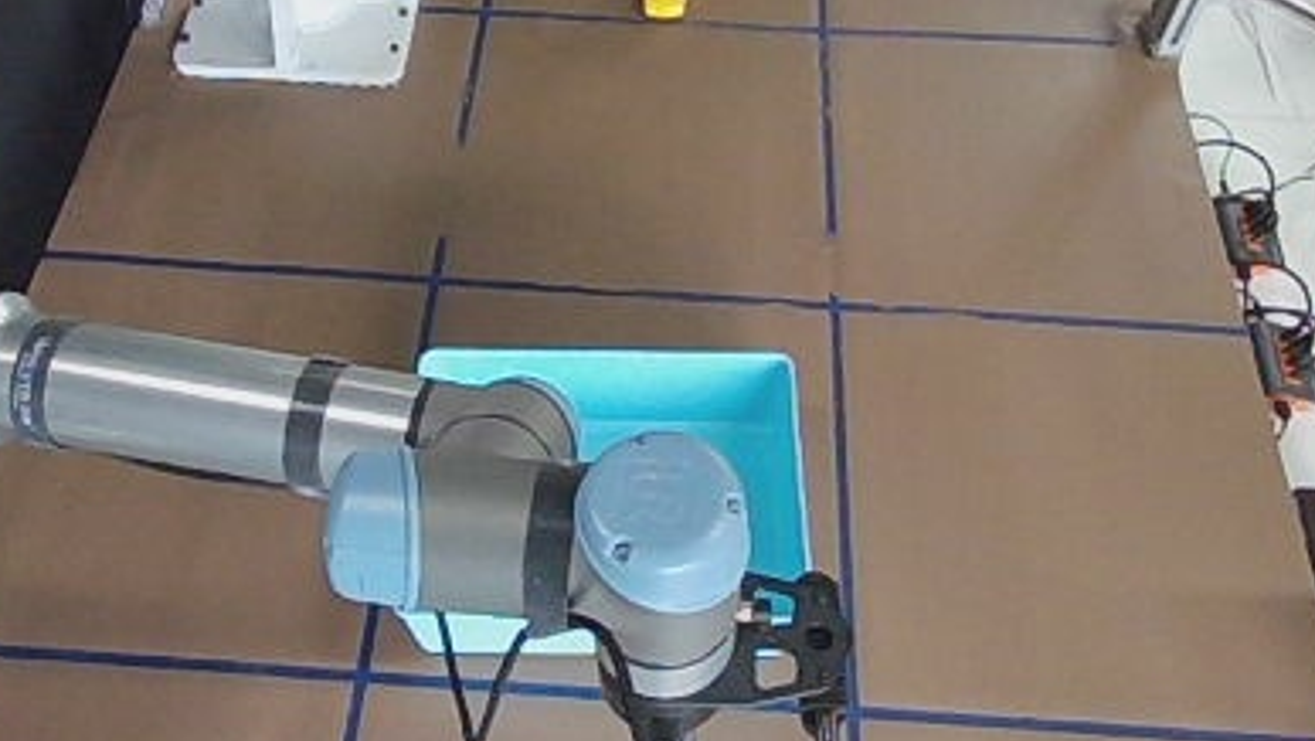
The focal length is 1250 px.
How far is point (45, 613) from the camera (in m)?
1.06
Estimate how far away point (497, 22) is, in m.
1.47
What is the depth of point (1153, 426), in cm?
115.9
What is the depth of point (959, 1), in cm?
149.8
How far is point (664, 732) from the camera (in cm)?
68.3
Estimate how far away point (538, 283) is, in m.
1.26
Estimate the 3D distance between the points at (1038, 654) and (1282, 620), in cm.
21.5
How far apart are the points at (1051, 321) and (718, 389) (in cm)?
35.5
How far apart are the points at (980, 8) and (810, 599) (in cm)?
102.9
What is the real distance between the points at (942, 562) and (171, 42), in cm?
101.8
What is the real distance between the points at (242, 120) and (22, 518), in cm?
49.8
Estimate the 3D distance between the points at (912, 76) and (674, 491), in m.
1.00
